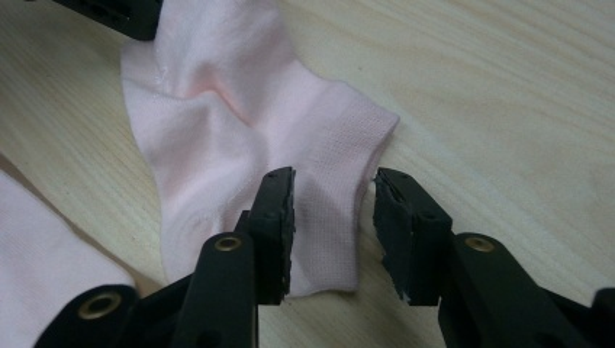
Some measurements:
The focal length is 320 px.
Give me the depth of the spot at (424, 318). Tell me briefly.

The z-distance from the camera to the spot at (424, 318) is 103 mm.

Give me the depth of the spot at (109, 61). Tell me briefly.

The z-distance from the camera to the spot at (109, 61) is 148 mm.

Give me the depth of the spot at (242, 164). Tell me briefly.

The z-distance from the camera to the spot at (242, 164) is 109 mm.

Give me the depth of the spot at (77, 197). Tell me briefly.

The z-distance from the camera to the spot at (77, 197) is 129 mm.

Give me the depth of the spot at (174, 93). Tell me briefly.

The z-distance from the camera to the spot at (174, 93) is 130 mm.

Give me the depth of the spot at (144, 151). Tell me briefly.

The z-distance from the camera to the spot at (144, 151) is 120 mm.

